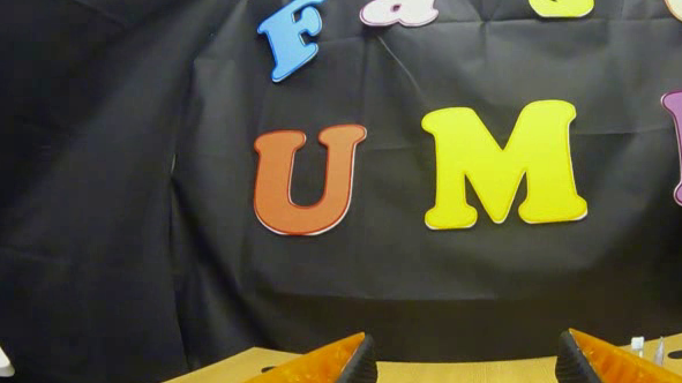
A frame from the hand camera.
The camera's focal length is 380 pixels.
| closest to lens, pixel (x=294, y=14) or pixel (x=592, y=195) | pixel (x=592, y=195) |
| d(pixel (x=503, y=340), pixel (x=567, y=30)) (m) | 0.68 |
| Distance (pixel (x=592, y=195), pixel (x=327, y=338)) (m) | 0.55 |
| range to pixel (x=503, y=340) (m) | 0.52 |
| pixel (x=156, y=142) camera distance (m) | 0.78 |
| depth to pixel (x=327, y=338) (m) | 0.64 |
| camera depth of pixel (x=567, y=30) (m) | 0.56 |
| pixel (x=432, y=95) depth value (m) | 0.63 |
